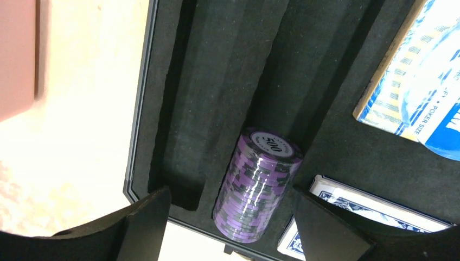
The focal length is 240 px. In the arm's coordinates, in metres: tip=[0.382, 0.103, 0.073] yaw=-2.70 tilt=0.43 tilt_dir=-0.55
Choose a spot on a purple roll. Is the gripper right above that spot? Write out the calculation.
Purple roll: at (257, 185)
Going straight down, the gripper lands at: (230, 191)
Error right in the image ~ 0.018 m
Error up in the image ~ 0.012 m
Image right, in the arm's axes = (cos(yaw), sin(yaw)) = (cos(-2.70), sin(-2.70)) = (-0.904, -0.427)
Image up, in the arm's axes = (-sin(yaw), cos(yaw)) = (0.427, -0.904)
Move = error right * image right + error up * image up = 0.018 * (-0.904, -0.427) + 0.012 * (0.427, -0.904) = (-0.011, -0.019) m
Goal = tip + move = (0.382, 0.103) + (-0.011, -0.019) = (0.371, 0.084) m
Distance to move = sqrt((-0.011)**2 + (-0.019)**2) = 0.022 m
Lined up (within 0.02 m)? 0.022 >= 0.02, so no
